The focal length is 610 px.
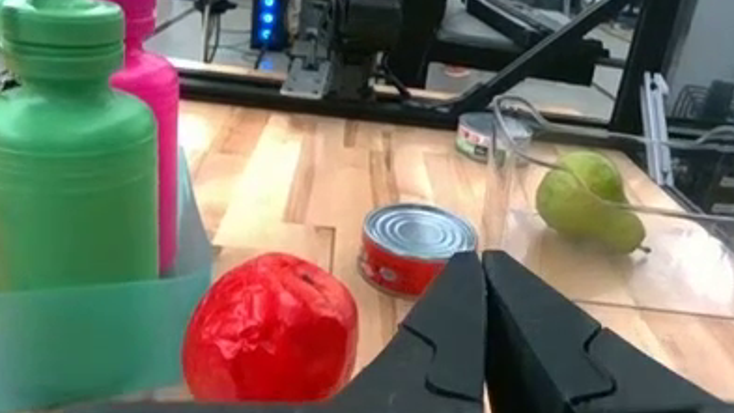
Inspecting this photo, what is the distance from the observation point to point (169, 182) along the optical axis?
365 mm

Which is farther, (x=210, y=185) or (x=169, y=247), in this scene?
(x=210, y=185)

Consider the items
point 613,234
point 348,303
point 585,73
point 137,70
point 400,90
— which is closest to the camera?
point 348,303

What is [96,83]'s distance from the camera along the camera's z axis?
26.3 centimetres

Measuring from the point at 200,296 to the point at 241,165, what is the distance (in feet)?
0.970

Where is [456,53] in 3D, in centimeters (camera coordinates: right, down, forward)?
(16.6, -28.2, 108.8)

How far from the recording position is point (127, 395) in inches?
12.37

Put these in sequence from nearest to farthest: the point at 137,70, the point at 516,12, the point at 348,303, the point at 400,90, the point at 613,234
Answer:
1. the point at 348,303
2. the point at 137,70
3. the point at 613,234
4. the point at 400,90
5. the point at 516,12

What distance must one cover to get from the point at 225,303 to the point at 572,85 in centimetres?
92.1

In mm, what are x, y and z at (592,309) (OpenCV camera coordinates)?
(161, 73, 422)

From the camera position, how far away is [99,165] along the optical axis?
0.866ft

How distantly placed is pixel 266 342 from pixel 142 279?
8.2 cm

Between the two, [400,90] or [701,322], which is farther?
[400,90]

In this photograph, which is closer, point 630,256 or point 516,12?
point 630,256

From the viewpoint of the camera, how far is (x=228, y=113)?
28.03 inches

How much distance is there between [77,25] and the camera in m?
0.246

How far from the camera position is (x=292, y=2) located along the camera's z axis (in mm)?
1062

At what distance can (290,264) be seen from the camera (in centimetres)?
29.2

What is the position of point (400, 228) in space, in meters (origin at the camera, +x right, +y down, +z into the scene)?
(0.025, 0.016, 0.434)

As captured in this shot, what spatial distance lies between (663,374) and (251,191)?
0.492 meters

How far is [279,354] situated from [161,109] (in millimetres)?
166

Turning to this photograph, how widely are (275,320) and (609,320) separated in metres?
0.255

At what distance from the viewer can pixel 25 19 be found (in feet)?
0.784
